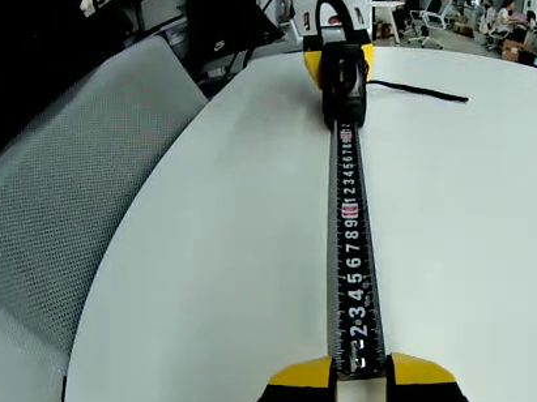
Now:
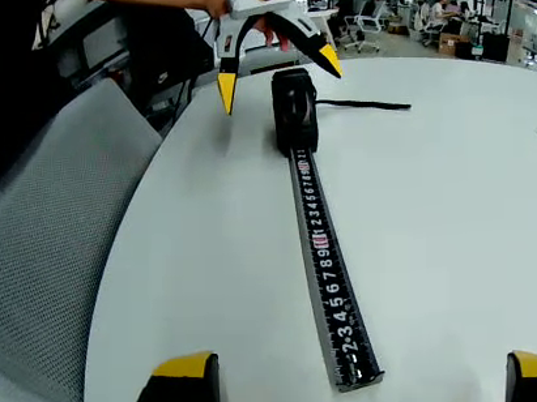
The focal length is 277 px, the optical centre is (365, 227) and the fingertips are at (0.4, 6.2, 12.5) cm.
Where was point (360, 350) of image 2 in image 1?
[370, 337]
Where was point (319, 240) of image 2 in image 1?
[348, 210]
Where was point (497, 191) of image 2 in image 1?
out of view
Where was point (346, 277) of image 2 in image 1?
[371, 252]
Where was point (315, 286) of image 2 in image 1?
[334, 258]
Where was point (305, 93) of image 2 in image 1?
[355, 64]
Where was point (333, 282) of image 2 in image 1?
[355, 256]
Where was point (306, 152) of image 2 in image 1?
[351, 126]
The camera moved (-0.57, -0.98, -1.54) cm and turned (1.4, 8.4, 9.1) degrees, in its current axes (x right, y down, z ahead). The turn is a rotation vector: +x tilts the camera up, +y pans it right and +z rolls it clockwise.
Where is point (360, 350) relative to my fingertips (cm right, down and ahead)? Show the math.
Match in image 1: (370, 337)
Lens distortion: small
Corrected for the turn = (370, 337) rotated by (-1.4, -8.4, -9.1) degrees = (347, 346)
Disparity in x = 347 − 360 = -13 px
Pixels from centre = 347 − 365 = -18 px
Depth = (focal length × move right − pixels from centre × move ahead) ÷ disparity = (277 × (-0.57) − (-18) × (-1.54)) ÷ (-13) = (-157.89 − 27.72) ÷ (-13) = -185.61 ÷ (-13) = 14.3 cm
Right of the camera ≈ -0.3 cm
Down from the camera ≈ 6.8 cm
From the fingertips = (right, down, depth) − fingertips = (-0.3, 6.8, 14.3) − (0.4, 6.2, 12.5) = (-0.7, 0.6, 1.8) cm
Between the fingers? no
